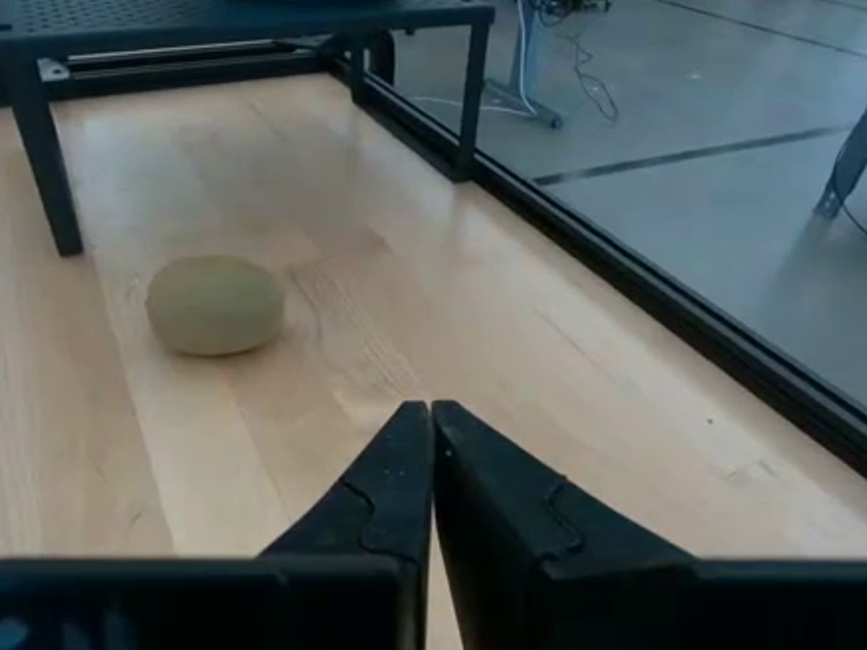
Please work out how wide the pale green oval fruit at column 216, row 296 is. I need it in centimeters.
7.0
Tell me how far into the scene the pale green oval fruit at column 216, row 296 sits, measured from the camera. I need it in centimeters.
32.7
